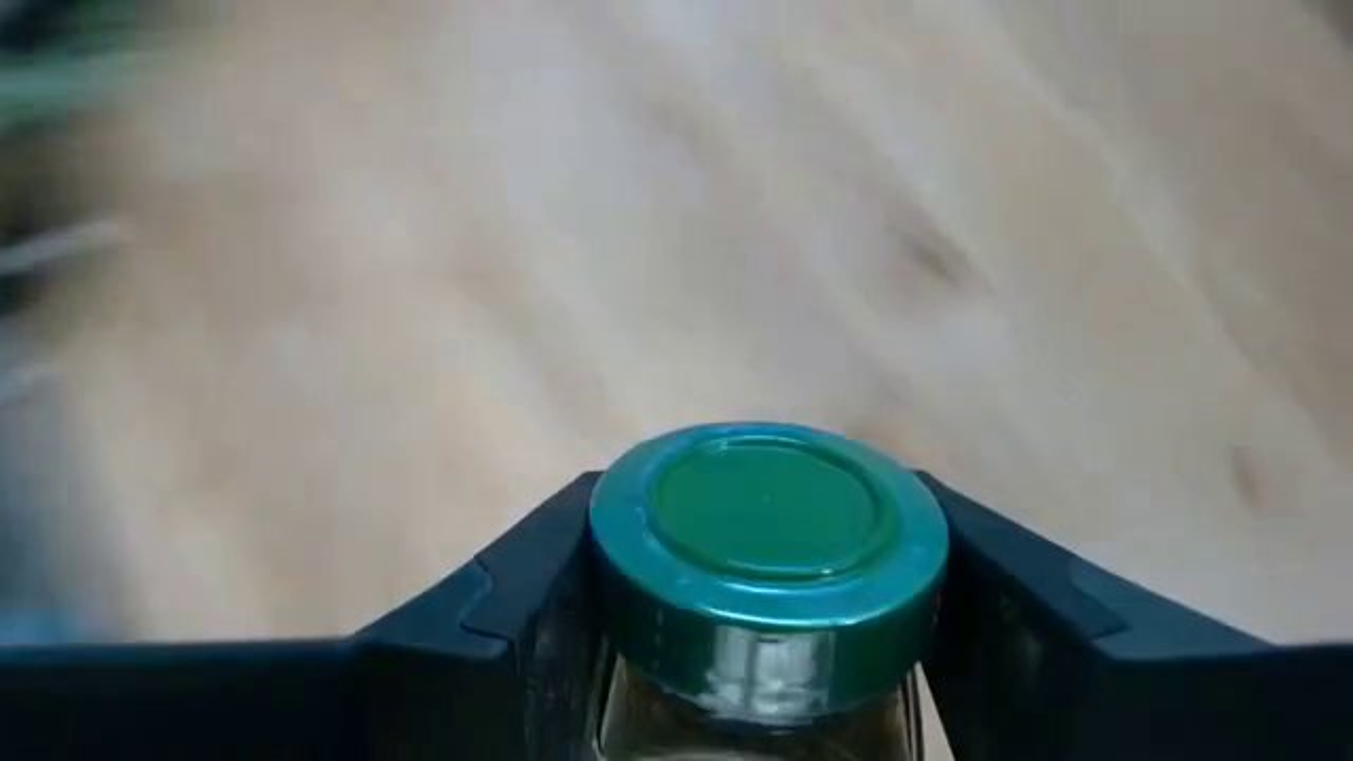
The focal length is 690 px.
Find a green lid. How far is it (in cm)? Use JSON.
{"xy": [772, 535], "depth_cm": 8.5}
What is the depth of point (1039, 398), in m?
0.200
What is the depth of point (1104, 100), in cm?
19.6
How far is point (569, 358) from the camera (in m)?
0.244
